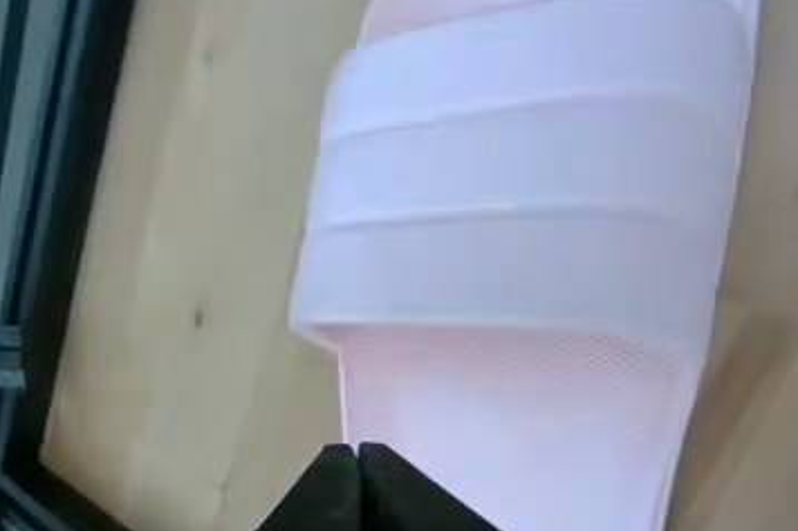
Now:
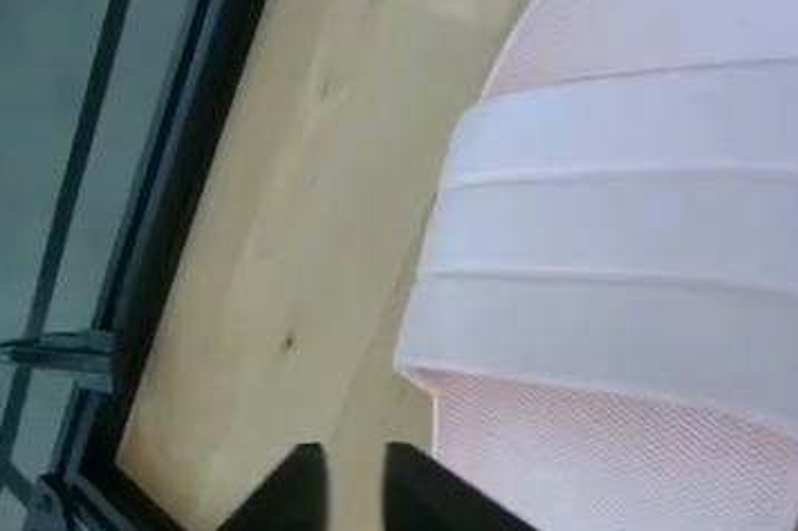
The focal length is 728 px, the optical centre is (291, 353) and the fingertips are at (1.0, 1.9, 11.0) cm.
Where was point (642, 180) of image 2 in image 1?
[505, 115]
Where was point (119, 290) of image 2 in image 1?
[23, 282]
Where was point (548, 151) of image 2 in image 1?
[416, 94]
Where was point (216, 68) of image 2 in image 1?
[96, 42]
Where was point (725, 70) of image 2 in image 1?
[573, 0]
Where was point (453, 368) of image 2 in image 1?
[349, 321]
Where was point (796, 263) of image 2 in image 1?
[654, 183]
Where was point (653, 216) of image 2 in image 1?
[519, 149]
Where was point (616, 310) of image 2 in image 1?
[493, 245]
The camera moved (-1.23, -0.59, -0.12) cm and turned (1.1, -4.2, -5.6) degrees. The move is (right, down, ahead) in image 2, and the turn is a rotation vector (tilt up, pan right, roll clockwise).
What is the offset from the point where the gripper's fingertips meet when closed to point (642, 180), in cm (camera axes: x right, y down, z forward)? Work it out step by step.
Same point in image 1: (505, 115)
Lens distortion: small
Without the rotation = (505, 115) rotated by (-1.1, 4.2, 5.6) degrees = (585, 149)
Disparity in x = 585 − 642 = -57 px
Pixels from centre = 585 − 291 = 294 px
Depth = (focal length × move right − pixels from centre × move ahead) / disparity = (728 × (-1.23) − 294 × (-0.12)) / (-57) = (-895.44 − (-35.28)) / (-57) = -860.16 / (-57) = 15.1 cm
Right of the camera = (x − centre x) × depth / focal length = (642 − 291) × 15.1 / 728 = 7.3 cm
Down from the camera = (y − centre y) × depth / focal length = (180 − 353) × 15.1 / 728 = -3.6 cm
From the fingertips = (right, down, depth) − fingertips = (7.3, -3.6, 15.1) − (1.0, 1.9, 11.0) = (6.3, -5.5, 4.1) cm
If I closed now, would that point be between the fingertips? no
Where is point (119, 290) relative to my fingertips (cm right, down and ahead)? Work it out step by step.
Same point in image 1: (23, 282)
Lens distortion: small
Without the rotation = (23, 282) rotated by (-1.1, 4.2, 5.6) degrees = (90, 275)
Disparity in x = 90 − 119 = -29 px
Pixels from centre = 90 − 291 = -201 px
Depth = (focal length × move right − pixels from centre × move ahead) / disparity = (728 × (-1.23) − (-201) × (-0.12)) / (-29) = (-895.44 − 24.12) / (-29) = -919.56 / (-29) = 31.7 cm
Right of the camera = (x − centre x) × depth / focal length = (119 − 291) × 31.7 / 728 = -7.5 cm
Down from the camera = (y − centre y) × depth / focal length = (290 − 353) × 31.7 / 728 = -2.7 cm
From the fingertips = (right, down, depth) − fingertips = (-7.5, -2.7, 31.7) − (1.0, 1.9, 11.0) = (-8.5, -4.6, 20.7) cm
If I closed now, would that point be between the fingertips? no
